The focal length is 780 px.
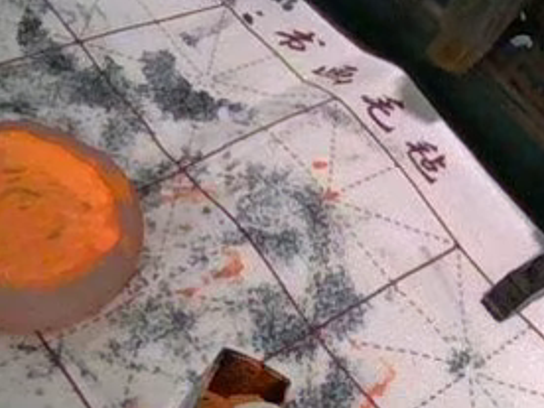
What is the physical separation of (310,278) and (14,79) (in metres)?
0.173

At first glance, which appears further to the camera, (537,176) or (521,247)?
(537,176)

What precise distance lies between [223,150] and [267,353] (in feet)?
0.353

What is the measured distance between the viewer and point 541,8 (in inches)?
13.74

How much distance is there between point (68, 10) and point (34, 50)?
0.127 ft

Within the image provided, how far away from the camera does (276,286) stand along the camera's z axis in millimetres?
333

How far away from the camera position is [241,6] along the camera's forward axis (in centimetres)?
45.8

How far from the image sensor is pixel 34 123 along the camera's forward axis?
0.340 meters

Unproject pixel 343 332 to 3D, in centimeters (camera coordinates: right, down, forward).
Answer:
(3.0, 5.4, 33.0)

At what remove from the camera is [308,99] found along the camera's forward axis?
0.410m

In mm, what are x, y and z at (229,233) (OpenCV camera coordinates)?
(-19, 13, 342)

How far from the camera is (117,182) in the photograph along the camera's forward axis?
33.0 centimetres

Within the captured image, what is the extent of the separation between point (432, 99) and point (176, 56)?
0.143 m

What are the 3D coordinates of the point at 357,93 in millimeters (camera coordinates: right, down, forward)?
(45, -59, 419)

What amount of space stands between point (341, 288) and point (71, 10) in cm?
21.2

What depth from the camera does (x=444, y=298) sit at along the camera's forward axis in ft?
1.169

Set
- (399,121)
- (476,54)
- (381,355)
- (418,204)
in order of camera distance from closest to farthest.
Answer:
(381,355) < (476,54) < (418,204) < (399,121)

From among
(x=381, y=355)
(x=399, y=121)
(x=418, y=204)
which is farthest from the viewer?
(x=399, y=121)

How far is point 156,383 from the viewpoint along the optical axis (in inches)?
11.51

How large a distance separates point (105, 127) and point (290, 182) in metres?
0.093

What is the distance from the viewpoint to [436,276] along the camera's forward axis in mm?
364

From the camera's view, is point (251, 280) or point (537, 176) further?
point (537, 176)

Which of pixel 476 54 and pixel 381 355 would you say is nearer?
pixel 381 355
